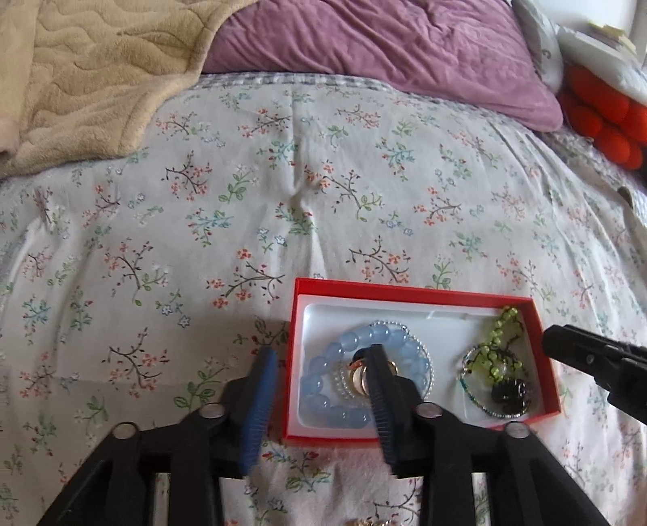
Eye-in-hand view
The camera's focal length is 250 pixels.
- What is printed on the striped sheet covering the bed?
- The sheet isn't striped; it is white with a print of small flowers and leafy sprigs.
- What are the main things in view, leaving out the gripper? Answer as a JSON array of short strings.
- ["floral bed sheet", "cream blanket", "purple pillow", "red-rimmed box", "pale blue beaded bracelet", "green beaded jewelry", "red-orange cushion"]
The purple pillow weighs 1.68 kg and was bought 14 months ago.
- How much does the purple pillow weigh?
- 1.68 kg
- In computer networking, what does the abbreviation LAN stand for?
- Local area network
- Need depth of point x=500, y=261 from the camera. (Unit: cm) Reply in plain English.
- The distance between the lens and point x=500, y=261 is 27.4 centimeters.
- Ranking point x=333, y=249 and the purple pillow at x=384, y=40 by distance from the camera, which comes out farther? Reply in plain English.
- Of point x=333, y=249 and the purple pillow at x=384, y=40, the one farther from the camera is the purple pillow at x=384, y=40.
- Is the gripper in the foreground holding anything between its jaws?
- No, its jaws are spread apart and nothing is clearly held between them.
- Need depth of the red box at x=404, y=292 from the camera. (Unit: cm) Reply in plain English.
- Looking through the camera, the red box at x=404, y=292 is about 18.9 centimeters away.
